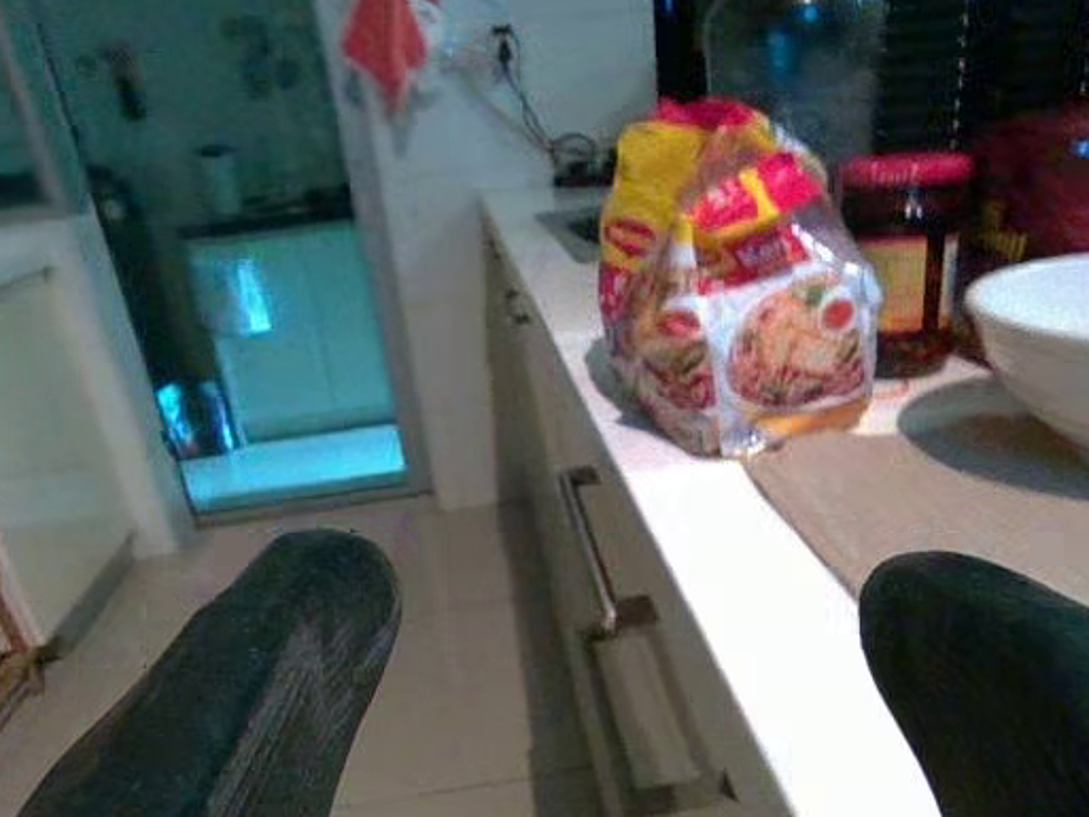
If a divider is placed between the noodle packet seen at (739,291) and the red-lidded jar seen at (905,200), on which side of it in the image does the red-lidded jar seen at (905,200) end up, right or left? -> right
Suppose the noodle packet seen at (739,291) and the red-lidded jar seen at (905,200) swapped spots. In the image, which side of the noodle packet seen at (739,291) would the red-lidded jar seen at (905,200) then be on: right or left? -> left
